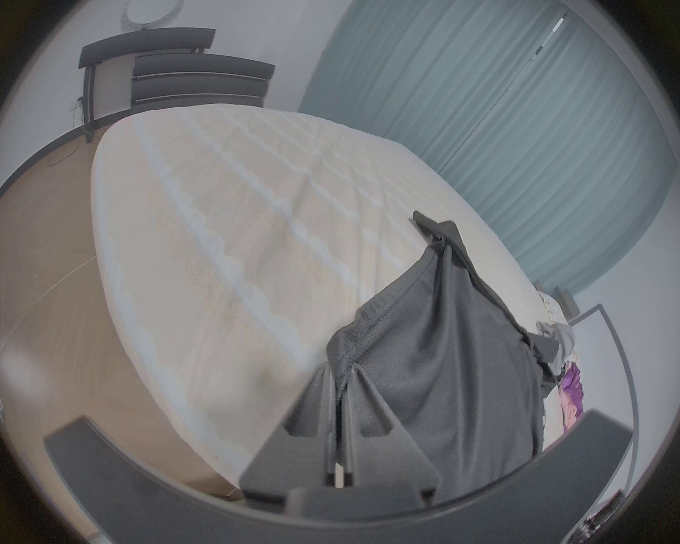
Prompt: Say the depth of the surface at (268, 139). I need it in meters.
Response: 0.248 meters

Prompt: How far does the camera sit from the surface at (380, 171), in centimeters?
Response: 38.8 centimeters

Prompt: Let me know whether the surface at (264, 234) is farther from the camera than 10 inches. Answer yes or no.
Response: no

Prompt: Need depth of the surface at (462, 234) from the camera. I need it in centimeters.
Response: 43.1 centimeters

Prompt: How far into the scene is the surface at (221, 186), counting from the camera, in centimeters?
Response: 15.0 centimeters

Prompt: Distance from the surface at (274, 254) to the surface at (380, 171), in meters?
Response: 0.362 meters

